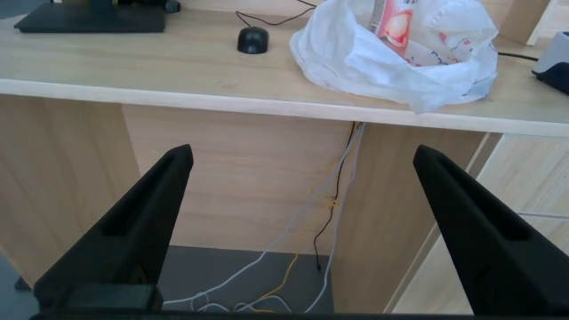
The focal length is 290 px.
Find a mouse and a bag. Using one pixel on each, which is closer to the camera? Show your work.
Mouse: at (253, 35), depth ≈ 46.3 cm
Bag: at (443, 75), depth ≈ 30.6 cm
Compare the depths: 30.6 < 46.3
Closer to the camera: bag
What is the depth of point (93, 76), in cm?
35.1
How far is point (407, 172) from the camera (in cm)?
56.0
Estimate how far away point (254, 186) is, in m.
1.006
